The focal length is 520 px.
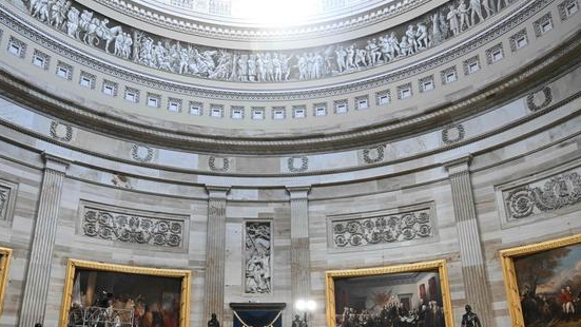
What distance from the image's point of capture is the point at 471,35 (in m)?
20.9

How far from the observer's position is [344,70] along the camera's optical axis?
24.0m

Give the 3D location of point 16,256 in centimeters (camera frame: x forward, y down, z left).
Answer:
(1703, 312, 918)

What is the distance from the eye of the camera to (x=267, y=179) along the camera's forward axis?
883 inches

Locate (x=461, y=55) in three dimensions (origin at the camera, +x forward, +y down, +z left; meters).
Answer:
(21.15, -4.31, -6.81)

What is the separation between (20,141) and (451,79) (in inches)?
650

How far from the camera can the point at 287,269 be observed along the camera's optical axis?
21067 mm

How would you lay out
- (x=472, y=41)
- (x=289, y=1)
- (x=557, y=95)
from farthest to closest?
(x=289, y=1) → (x=472, y=41) → (x=557, y=95)

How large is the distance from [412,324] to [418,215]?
13.3 feet

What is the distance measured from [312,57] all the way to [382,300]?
11.6m

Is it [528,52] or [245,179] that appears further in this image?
[245,179]

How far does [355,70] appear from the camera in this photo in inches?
935

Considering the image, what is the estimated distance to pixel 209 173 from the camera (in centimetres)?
2210

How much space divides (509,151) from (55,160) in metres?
16.3

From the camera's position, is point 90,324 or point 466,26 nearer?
point 90,324

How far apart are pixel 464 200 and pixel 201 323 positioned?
1079cm

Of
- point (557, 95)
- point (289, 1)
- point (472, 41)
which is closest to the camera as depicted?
point (557, 95)

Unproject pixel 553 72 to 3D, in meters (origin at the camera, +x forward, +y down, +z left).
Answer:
(17.51, -2.99, -8.62)

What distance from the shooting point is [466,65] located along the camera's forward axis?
20875 mm

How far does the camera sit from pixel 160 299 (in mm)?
19631

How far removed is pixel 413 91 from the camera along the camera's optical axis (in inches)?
868

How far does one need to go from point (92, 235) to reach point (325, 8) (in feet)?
49.7
